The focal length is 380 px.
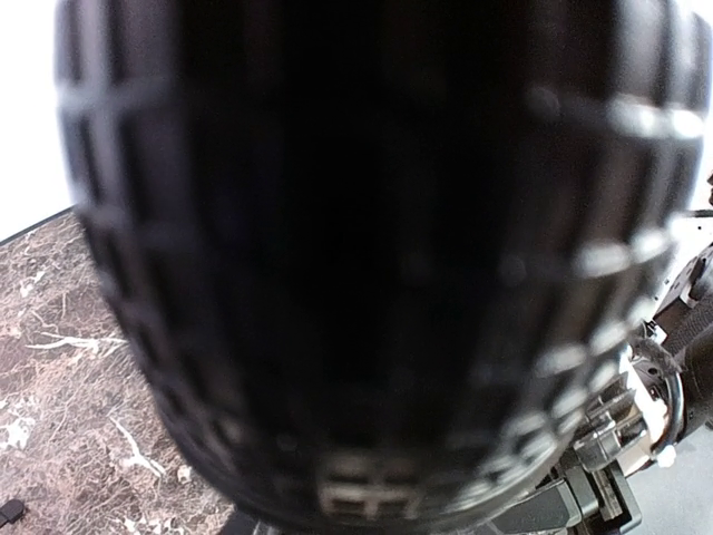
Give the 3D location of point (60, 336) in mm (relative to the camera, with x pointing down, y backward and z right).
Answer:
(67, -307, -288)

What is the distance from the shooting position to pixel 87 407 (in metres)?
0.271

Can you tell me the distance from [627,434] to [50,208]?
0.616 meters

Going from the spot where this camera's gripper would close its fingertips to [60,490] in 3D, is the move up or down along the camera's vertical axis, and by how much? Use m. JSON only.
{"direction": "down", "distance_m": 0.123}

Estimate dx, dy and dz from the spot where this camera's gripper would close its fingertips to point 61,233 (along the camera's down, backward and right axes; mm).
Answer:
(-100, -307, -372)

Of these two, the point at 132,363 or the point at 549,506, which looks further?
the point at 132,363

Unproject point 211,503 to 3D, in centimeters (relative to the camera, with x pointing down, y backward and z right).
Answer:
(18.8, -25.4, -10.9)

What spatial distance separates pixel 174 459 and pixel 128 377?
0.091 meters

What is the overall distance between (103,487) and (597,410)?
0.330 m

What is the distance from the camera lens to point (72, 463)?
230 millimetres

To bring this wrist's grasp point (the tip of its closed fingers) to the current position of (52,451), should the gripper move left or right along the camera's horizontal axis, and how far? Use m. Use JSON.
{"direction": "left", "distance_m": 0.249}

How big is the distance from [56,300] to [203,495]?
0.854 feet

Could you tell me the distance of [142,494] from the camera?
0.238 meters

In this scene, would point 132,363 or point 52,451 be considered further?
point 132,363

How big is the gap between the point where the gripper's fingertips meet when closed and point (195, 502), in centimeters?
24.0

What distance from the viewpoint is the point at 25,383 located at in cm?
25.6

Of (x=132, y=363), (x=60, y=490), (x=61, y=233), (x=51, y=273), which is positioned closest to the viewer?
(x=60, y=490)

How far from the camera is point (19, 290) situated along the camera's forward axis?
319 millimetres

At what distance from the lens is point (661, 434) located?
8.3 centimetres

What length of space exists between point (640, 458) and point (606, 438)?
0.219ft

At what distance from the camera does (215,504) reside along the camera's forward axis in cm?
25.5

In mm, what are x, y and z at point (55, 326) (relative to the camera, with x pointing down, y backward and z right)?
(58, -311, -300)

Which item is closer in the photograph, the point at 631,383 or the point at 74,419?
the point at 631,383

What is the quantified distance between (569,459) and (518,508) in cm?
3.1

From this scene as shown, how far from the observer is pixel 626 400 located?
0.264 feet

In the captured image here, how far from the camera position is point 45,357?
0.284 meters

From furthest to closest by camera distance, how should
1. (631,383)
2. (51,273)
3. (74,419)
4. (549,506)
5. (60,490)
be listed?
1. (51,273)
2. (74,419)
3. (60,490)
4. (549,506)
5. (631,383)
